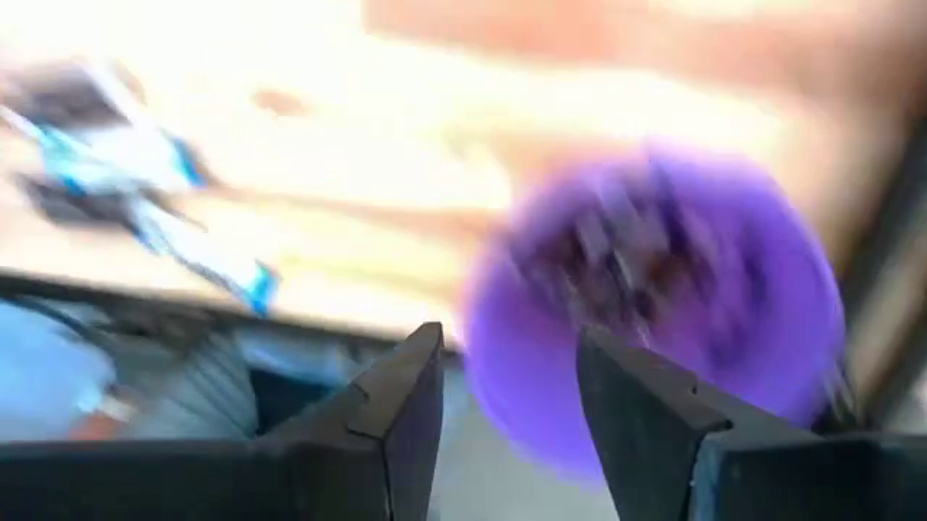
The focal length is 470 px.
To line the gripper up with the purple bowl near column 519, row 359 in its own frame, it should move 1.5 centimeters right and 8.3 centimeters down.
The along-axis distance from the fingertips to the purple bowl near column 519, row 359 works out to 12.3 centimeters.
